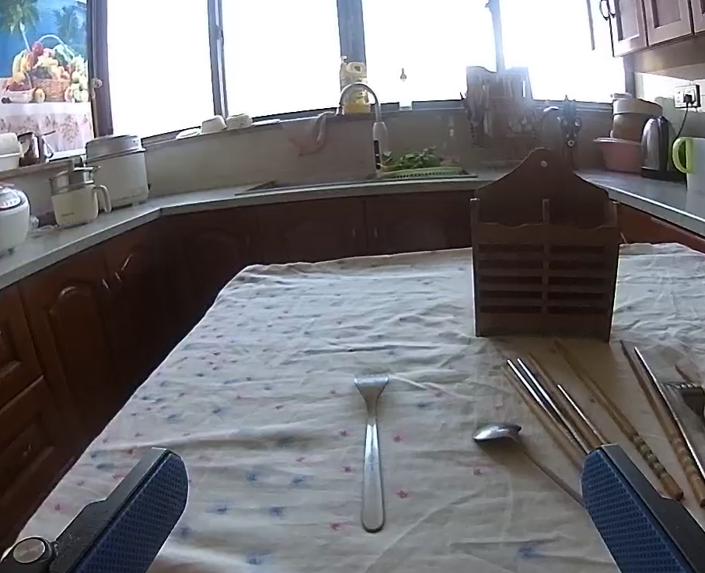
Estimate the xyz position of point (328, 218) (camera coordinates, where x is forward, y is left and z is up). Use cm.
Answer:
(151.5, 7.7, 21.7)

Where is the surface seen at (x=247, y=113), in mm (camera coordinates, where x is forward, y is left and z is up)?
(2191, 514, 841)

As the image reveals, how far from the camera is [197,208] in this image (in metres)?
1.551

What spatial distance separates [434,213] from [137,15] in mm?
1932

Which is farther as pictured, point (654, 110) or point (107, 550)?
point (654, 110)

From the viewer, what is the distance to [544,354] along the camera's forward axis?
421mm

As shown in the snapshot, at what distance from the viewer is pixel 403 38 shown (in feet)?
6.531

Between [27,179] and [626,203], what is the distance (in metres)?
2.004

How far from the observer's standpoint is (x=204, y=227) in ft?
5.149

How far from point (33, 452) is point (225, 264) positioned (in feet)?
2.957

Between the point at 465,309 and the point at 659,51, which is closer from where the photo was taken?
the point at 465,309

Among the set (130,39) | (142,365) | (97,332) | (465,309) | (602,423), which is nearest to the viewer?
(602,423)

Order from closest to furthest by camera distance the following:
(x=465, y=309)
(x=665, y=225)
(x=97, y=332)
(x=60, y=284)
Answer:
(x=465, y=309) → (x=665, y=225) → (x=60, y=284) → (x=97, y=332)

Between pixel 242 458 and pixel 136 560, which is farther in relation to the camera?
pixel 242 458

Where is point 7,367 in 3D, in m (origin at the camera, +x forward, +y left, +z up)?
(0.849, 0.765, -0.165)

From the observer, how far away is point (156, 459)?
0.312 feet

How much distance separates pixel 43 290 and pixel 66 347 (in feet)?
0.533

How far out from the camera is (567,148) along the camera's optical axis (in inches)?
66.50

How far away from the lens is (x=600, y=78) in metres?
1.895

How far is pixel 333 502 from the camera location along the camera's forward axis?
0.266 metres

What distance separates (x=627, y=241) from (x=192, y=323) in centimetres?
144.5

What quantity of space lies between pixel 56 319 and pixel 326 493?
41.30 inches

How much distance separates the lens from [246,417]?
0.368 metres
